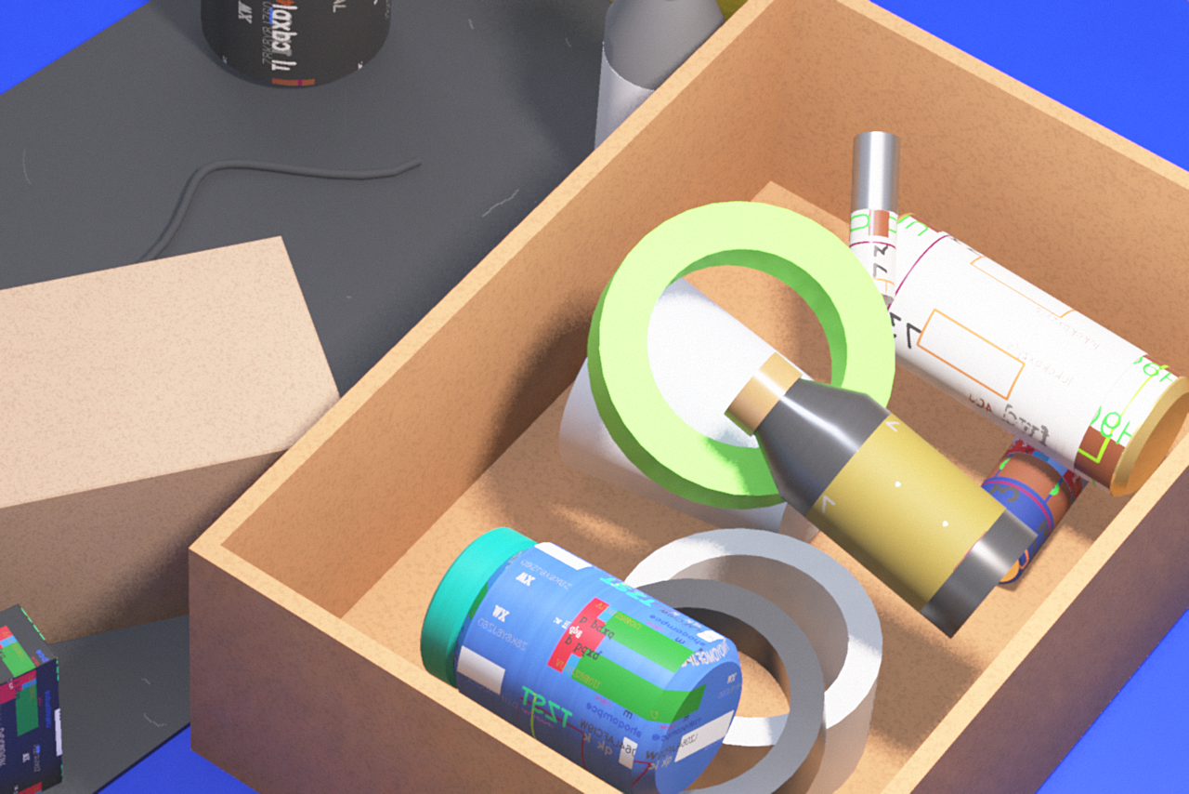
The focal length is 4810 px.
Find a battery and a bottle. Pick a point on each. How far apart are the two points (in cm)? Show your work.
Battery: at (876, 206), depth ~ 183.3 cm
Bottle: at (881, 492), depth ~ 172.5 cm
Gap in the image plane ~ 10.7 cm
Depth gap = 183.3 - 172.5 = 10.8 cm
Straight-line distance = sqrt(gap in the image plane**2 + depth gap**2) = sqrt(10.7**2 + 10.8**2) = 15.2 cm
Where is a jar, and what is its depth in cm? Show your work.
Position in the image: (582, 662)
Edges: (437, 585), (723, 741)
Size in the image = sqrt((723 - 437)**2 + (741 - 585)**2) = 326 px
Actual size ~ 11.4 cm
Depth = focal length * actual size / size in the image = 4810 * 11.4 / 326 = 168.2 cm
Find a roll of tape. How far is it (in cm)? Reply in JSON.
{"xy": [713, 244], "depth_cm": 178.8}
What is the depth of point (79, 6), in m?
2.040
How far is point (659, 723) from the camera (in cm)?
165.0
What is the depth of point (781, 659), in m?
1.730
